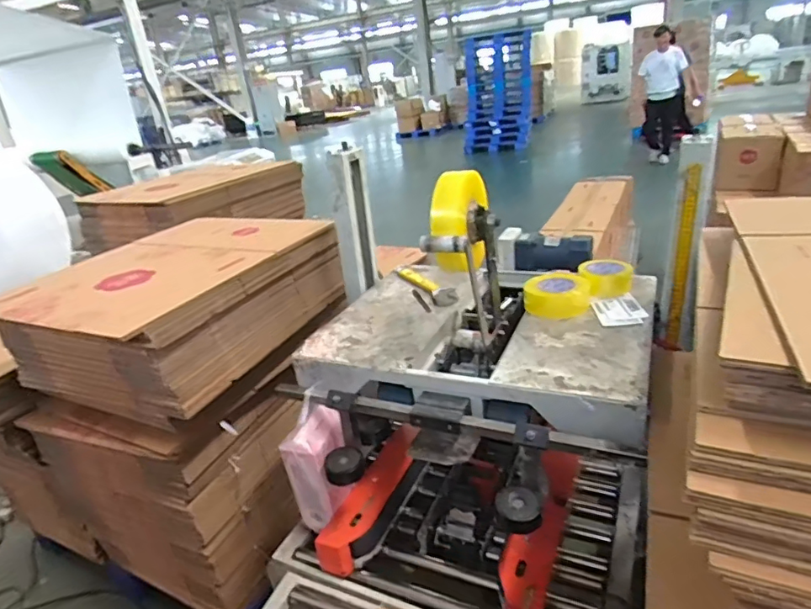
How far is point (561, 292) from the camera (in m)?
1.121
